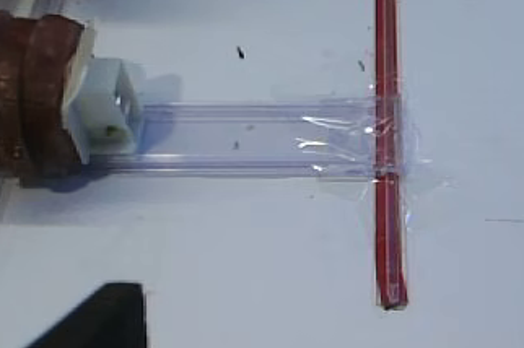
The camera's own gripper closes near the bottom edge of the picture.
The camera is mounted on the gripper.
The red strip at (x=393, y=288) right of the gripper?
Yes.
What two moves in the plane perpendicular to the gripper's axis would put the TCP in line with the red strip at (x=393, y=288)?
1.4cm to the right, 9.6cm down.
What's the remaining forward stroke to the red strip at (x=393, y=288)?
16.1cm.
